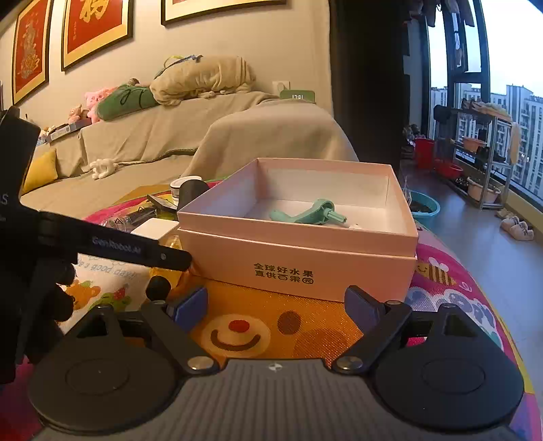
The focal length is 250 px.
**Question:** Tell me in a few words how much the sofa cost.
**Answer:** Can't tell from the photo.

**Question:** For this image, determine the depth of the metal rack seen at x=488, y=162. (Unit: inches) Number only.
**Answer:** 53.2

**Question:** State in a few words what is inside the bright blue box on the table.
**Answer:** The box is pinkish-peach, not blue; a green object is inside.

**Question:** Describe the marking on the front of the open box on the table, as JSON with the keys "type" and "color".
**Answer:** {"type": "lettering", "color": "dark"}

